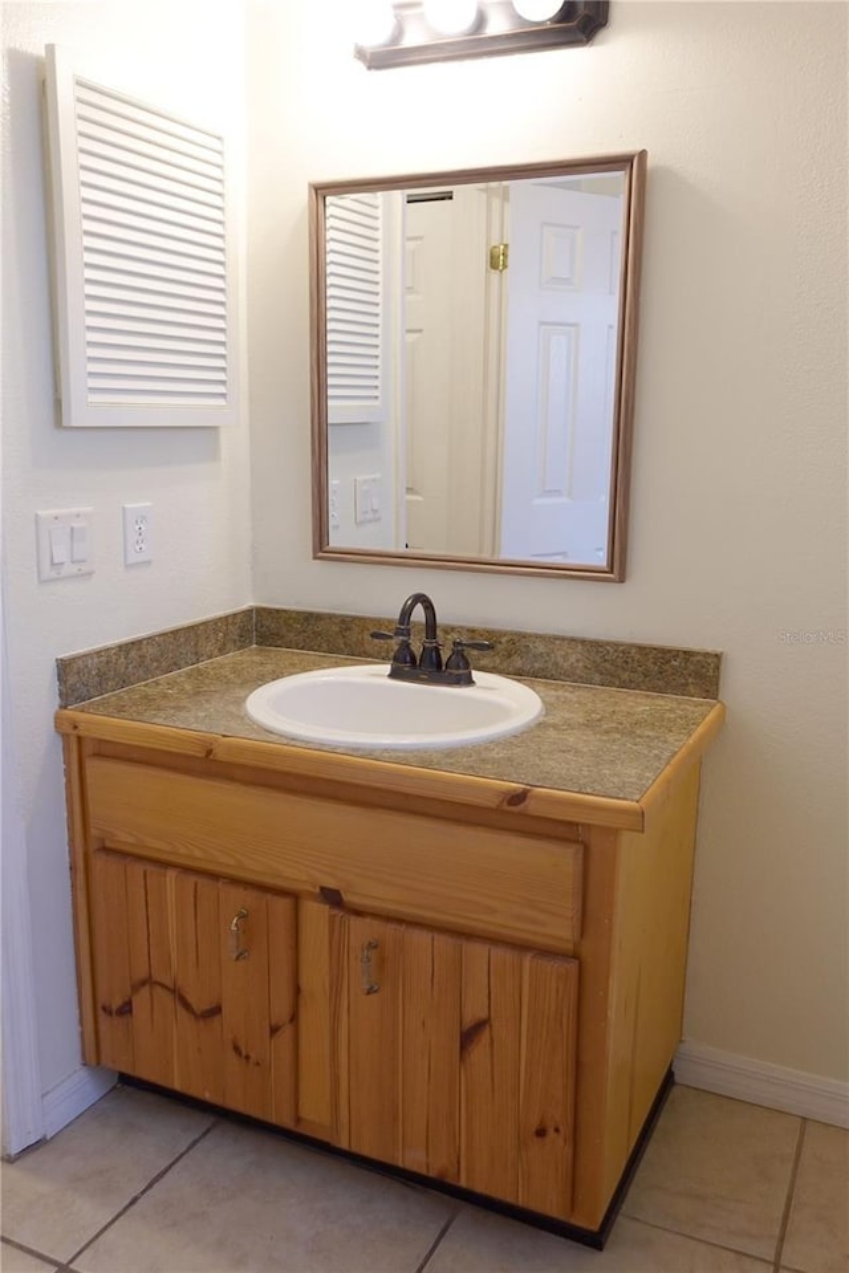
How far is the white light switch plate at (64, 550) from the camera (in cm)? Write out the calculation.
Endpoints: (64, 510), (64, 580)
Real size ≈ 11.5 cm
Size in pixels = 580 - 510 = 70 px
Focal length ≈ 1070 px
Depth = focal length · real size / size in pixels = 1070 · 11.5 / 70 = 175.8 cm
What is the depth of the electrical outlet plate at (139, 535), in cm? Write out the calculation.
Endpoints: (136, 504), (138, 566)
Real size ≈ 11.2 cm
Size in pixels = √((138 - 136)² + (566 - 504)²) = 62 px
Depth = focal length · real size / size in pixels = 1070 · 11.2 / 62 = 193.3 cm
